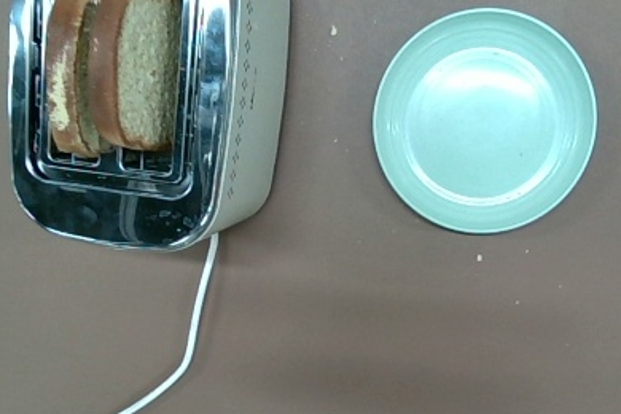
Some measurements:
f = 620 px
**Question:** Hmm, which would you say is smaller in real life, the mint-green plate seen at x=484, y=110 or the bread slice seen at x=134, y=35?
**Answer:** bread slice

**Question:** which way does the bread slice need to move to get to the mint-green plate seen at x=484, y=110? left or right?
**Answer:** right

**Question:** is the bread slice closer to the camera than the mint-green plate seen at x=484, y=110 or farther? one word please
**Answer:** closer

